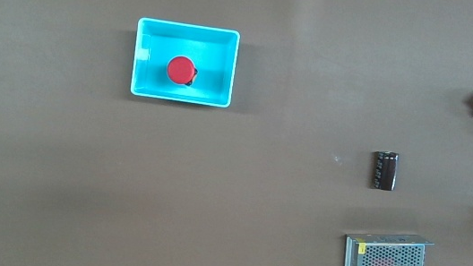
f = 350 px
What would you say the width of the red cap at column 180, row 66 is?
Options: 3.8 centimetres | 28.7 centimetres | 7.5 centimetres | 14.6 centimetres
3.8 centimetres
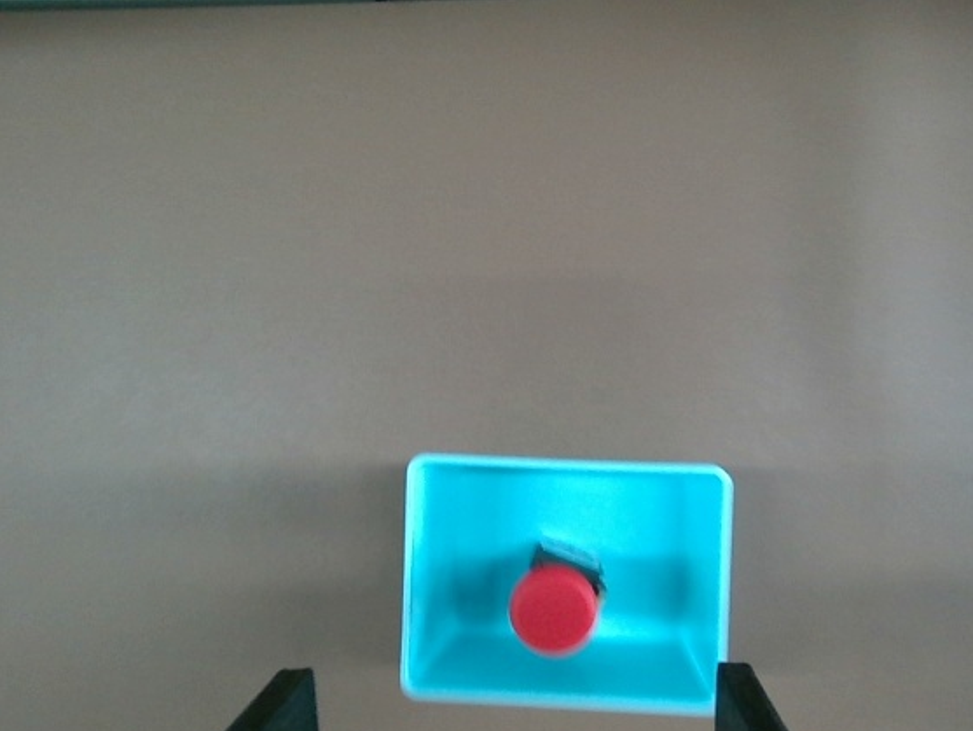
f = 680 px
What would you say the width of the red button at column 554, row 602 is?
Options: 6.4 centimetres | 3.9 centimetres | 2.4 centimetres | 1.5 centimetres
3.9 centimetres
